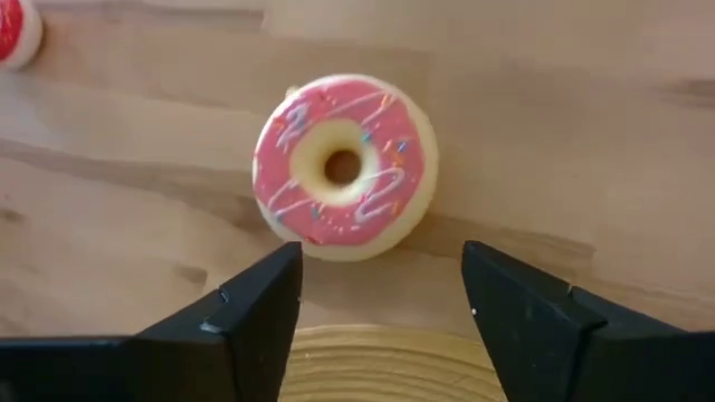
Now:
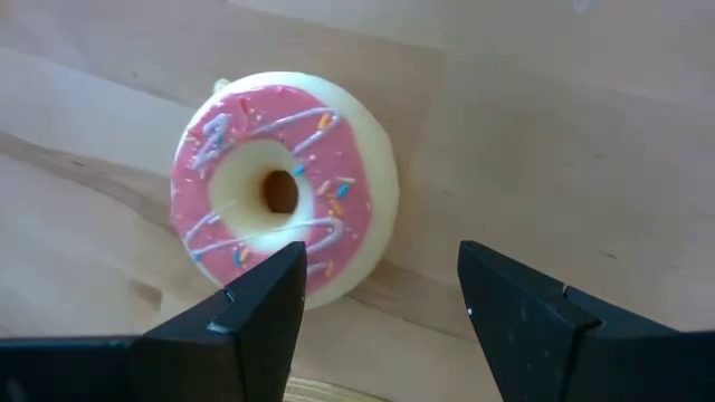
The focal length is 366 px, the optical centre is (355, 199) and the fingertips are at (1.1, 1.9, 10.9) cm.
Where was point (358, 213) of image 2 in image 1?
[414, 163]
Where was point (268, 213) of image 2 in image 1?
[333, 182]
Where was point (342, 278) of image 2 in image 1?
[406, 215]
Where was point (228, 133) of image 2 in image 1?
[308, 117]
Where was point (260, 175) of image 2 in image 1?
[327, 154]
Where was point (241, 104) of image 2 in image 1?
[319, 94]
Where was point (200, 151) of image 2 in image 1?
[283, 133]
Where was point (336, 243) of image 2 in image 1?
[399, 188]
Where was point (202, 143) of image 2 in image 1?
[286, 127]
